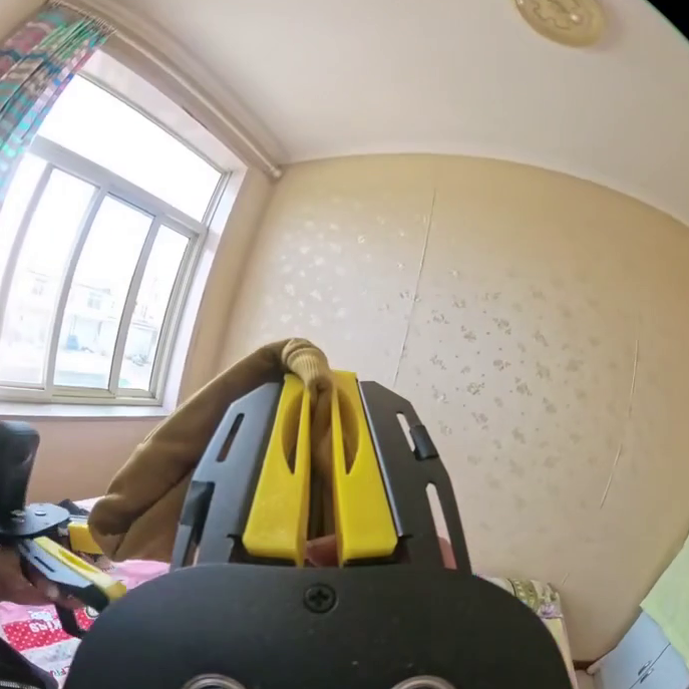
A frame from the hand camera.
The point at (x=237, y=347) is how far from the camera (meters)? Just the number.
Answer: 2.18
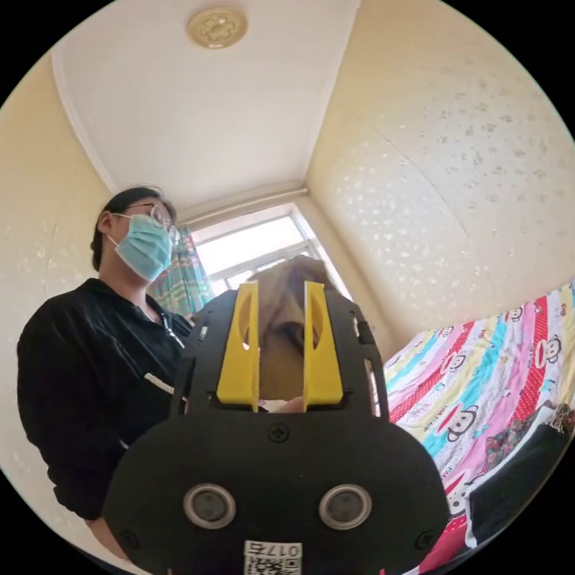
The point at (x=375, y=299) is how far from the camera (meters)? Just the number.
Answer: 2.40
